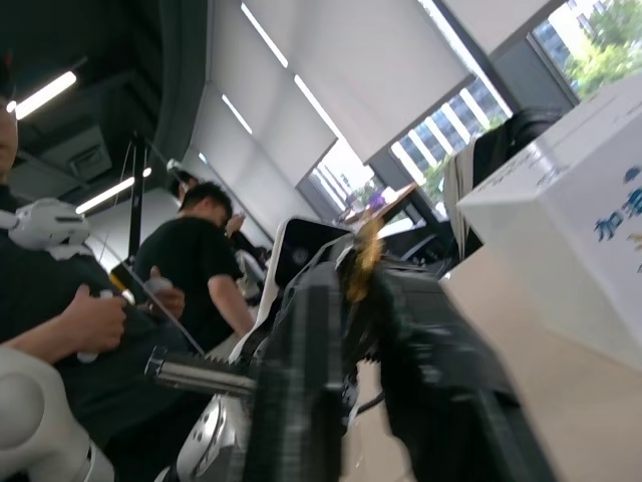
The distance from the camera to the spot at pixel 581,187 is 9.8 in.
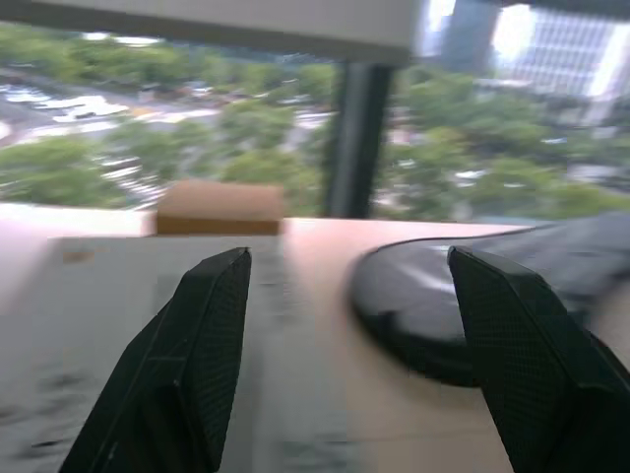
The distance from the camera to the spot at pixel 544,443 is 2.5 in.
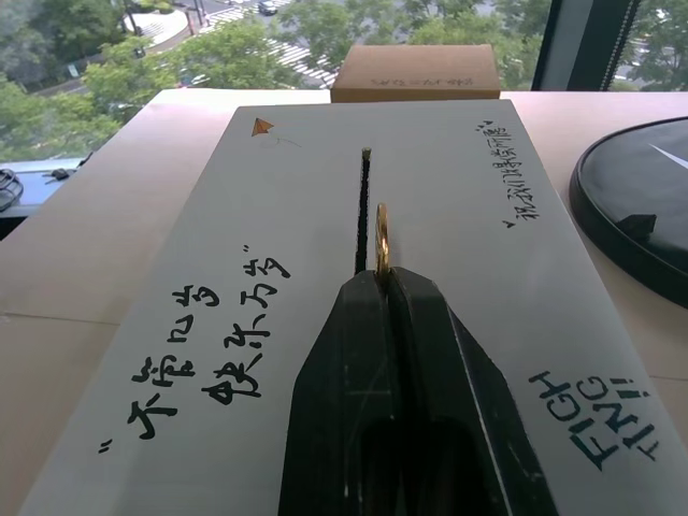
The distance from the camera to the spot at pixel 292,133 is 6.7 in.
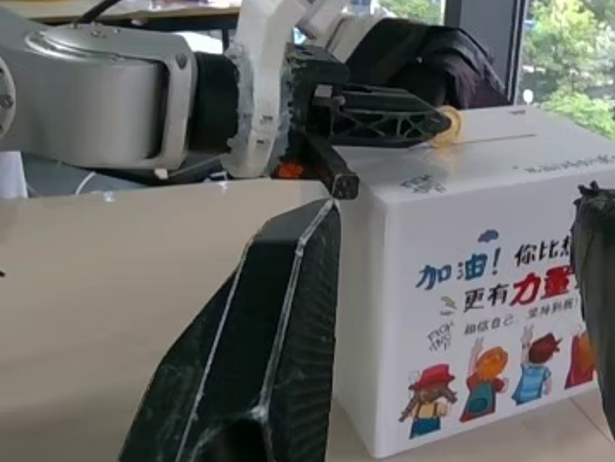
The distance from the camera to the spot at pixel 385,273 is 11.6 in.
